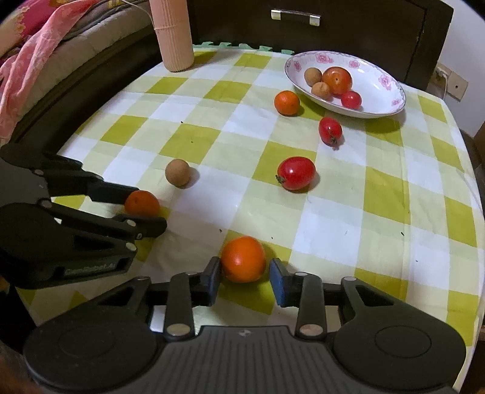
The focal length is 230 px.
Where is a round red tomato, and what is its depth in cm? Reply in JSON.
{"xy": [295, 171], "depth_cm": 19.2}
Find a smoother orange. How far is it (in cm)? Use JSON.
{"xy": [243, 259], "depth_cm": 13.4}
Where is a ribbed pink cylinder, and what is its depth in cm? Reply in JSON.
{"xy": [179, 43], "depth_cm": 28.7}
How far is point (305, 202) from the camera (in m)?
0.20
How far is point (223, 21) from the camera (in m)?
0.35
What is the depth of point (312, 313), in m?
0.07
